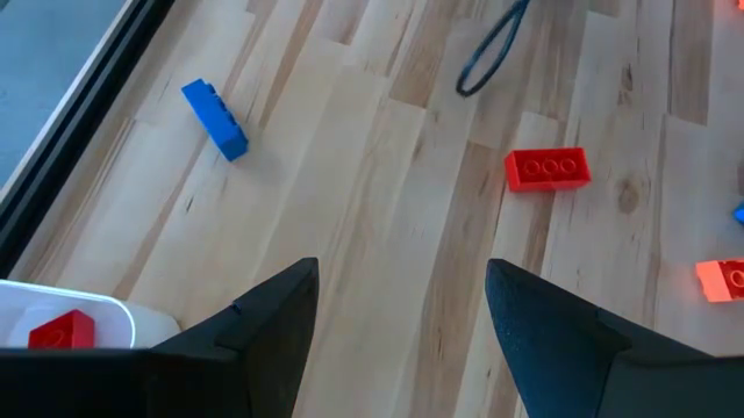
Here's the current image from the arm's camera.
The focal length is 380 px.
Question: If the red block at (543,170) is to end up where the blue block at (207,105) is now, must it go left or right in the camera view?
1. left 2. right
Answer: 1

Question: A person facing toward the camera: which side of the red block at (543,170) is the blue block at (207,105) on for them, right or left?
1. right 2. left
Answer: 1

